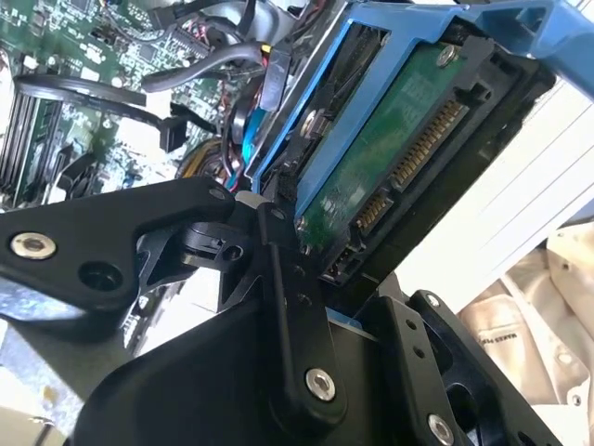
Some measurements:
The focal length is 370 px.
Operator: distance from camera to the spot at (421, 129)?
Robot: 9.1cm
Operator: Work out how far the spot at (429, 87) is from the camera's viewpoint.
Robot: 9.5cm
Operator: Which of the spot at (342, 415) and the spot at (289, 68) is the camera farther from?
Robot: The spot at (289, 68)
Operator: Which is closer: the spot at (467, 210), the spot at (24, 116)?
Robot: The spot at (24, 116)
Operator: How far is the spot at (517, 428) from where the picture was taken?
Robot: 8.0cm
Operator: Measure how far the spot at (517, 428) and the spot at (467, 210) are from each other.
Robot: 36.9cm
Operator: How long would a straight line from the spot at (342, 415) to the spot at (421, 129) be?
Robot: 6.7cm
